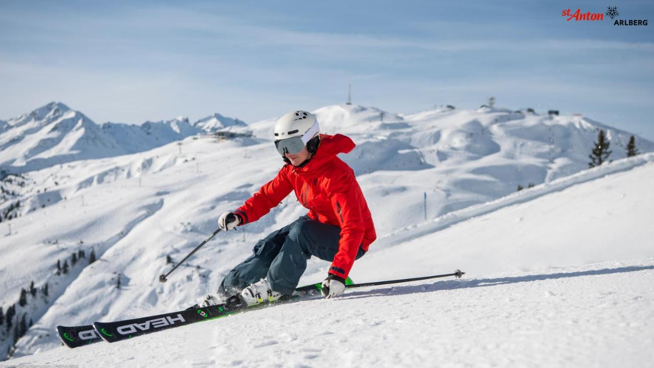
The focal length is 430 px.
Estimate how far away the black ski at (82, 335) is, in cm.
369.7
